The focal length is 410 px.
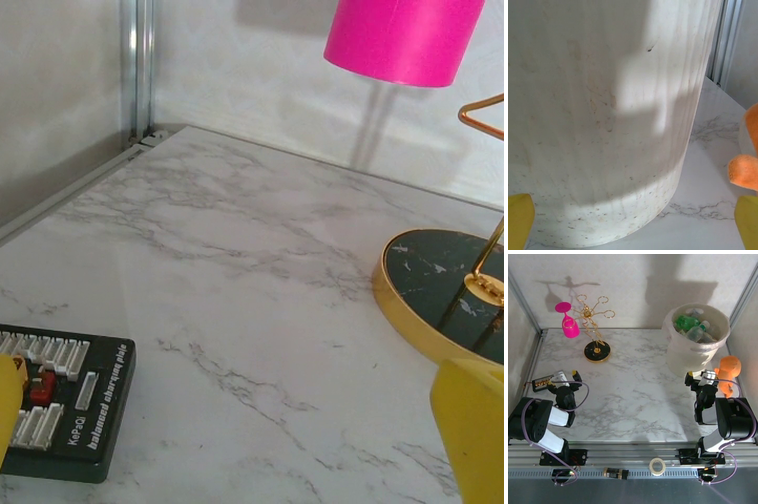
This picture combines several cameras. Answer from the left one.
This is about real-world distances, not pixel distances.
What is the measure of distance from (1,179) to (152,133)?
22.5cm

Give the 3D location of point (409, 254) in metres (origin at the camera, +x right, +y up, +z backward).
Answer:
(0.120, -0.002, -0.323)

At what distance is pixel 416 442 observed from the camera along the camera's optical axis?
218mm

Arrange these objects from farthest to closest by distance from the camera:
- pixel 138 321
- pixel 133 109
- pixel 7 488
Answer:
pixel 133 109 → pixel 138 321 → pixel 7 488

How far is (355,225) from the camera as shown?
1.263ft

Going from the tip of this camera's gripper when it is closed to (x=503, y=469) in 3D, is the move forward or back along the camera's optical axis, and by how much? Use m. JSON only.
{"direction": "back", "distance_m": 0.018}

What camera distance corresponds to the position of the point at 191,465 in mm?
186

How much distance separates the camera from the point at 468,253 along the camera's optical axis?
1.112 ft

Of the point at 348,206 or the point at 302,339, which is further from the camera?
the point at 348,206

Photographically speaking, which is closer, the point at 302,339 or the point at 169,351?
the point at 169,351

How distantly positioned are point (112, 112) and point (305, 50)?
23.7cm

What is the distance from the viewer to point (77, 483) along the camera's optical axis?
0.171 metres

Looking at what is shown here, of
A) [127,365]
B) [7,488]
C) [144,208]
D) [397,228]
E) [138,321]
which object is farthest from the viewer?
[397,228]

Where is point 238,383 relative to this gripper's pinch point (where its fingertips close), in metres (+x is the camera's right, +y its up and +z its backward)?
(-0.002, -0.043, -0.132)

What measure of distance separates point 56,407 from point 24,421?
0.044 feet

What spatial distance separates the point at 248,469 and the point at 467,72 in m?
0.408

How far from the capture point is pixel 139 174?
39.8cm

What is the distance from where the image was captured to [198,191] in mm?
391

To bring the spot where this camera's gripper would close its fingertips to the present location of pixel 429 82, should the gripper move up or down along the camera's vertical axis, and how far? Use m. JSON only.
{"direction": "up", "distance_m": 0.127}

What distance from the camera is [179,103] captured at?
51.8 cm

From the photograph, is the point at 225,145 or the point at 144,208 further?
the point at 225,145

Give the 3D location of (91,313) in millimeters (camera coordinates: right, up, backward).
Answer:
(-99, -38, -248)

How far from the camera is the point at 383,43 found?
233mm

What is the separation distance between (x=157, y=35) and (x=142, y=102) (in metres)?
0.080

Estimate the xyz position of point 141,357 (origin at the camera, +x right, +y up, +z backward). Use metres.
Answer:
(-0.063, -0.060, -0.229)

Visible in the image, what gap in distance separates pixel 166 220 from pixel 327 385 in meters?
0.186

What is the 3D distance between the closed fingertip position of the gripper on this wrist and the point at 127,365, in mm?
122
